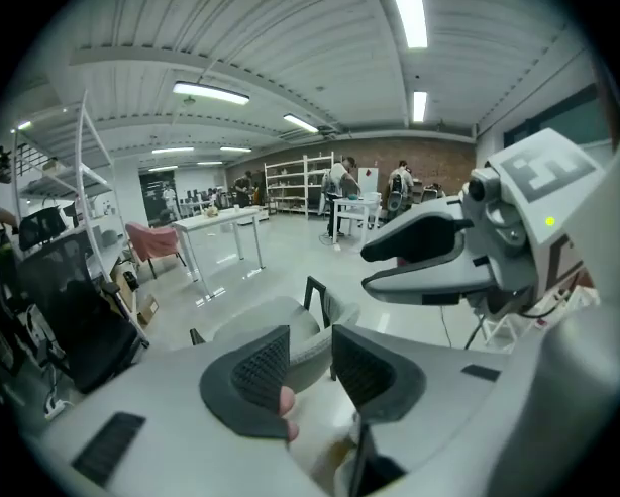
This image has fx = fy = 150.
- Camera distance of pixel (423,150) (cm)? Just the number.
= 319.3
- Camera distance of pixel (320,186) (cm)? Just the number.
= 472.9
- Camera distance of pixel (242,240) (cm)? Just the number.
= 313.7
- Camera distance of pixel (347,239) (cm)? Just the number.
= 299.2
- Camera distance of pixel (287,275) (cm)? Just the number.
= 188.2
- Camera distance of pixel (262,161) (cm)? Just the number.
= 598.8
